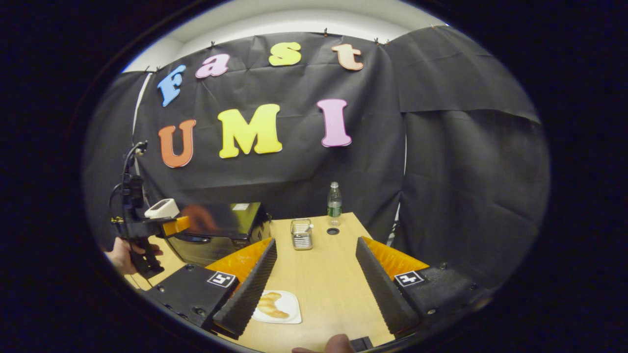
Kindly provide the distance between the dark cap at pixel 333,231 and the oven at pixel 221,230. (Unit: centimetres) No need to be exact.
=> 45
Guess how far the oven at pixel 221,230 is from the lens. (Unit: centimetres) No need to be exact.
=> 36
Next, the distance between the spot at 404,224 and the spot at 255,132. (Unit: centimetres) No need to be exact.
=> 110
Where along the depth axis is the spot at 378,249, counting from the camera, in centimetres? No need to be exact.
=> 11
What distance is the spot at 404,224 from the camera at, in centimetres? No need to be exact.
=> 89
Work out how far the dark cap at pixel 333,231 is from the camera's viewpoint. (Unit: centimetres) No need to be exact.
=> 63
The spot at 281,192: more than 70 centimeters from the lens or not?
=> Yes.
